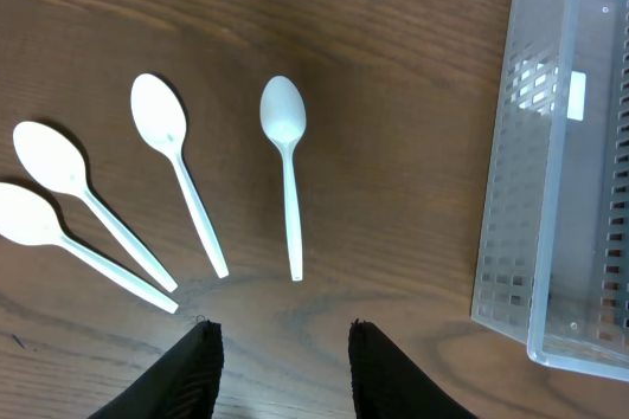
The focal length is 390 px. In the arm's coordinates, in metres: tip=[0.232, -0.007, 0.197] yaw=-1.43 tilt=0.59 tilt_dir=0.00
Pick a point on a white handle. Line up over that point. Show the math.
White handle: at (129, 282)
Going straight down, the gripper lands at: (253, 283)
Error right in the picture ≈ -0.094 m
Error up in the picture ≈ 0.000 m
Picture right, in the arm's axes = (cos(yaw), sin(yaw)) = (cos(-1.43), sin(-1.43)) = (0.140, -0.990)
Picture up, in the arm's axes = (-sin(yaw), cos(yaw)) = (0.990, 0.140)
Move = error right × picture right + error up × picture up = -0.094 × (0.140, -0.990) + 0.000 × (0.990, 0.140) = (-0.013, 0.093) m
Goal = tip + move = (0.232, -0.007) + (-0.013, 0.093) = (0.219, 0.086) m
Distance to move = √((-0.013)² + 0.093²) = 0.094 m
Lined up before moving (within 0.02 m)? 0.094 ≥ 0.02, so no
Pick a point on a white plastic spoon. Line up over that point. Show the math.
White plastic spoon: at (155, 105)
Going straight down, the gripper lands at: (253, 283)
Error right in the picture ≈ -0.081 m
Error up in the picture ≈ 0.139 m
Picture right, in the arm's axes = (cos(yaw), sin(yaw)) = (cos(-1.43), sin(-1.43)) = (0.140, -0.990)
Picture up, in the arm's axes = (-sin(yaw), cos(yaw)) = (0.990, 0.140)
Move = error right × picture right + error up × picture up = -0.081 × (0.140, -0.990) + 0.139 × (0.990, 0.140) = (0.126, 0.100) m
Goal = tip + move = (0.232, -0.007) + (0.126, 0.100) = (0.358, 0.093) m
Distance to move = √(0.126² + 0.100²) = 0.161 m
Lined up before moving (within 0.02 m)? 0.161 ≥ 0.02, so no
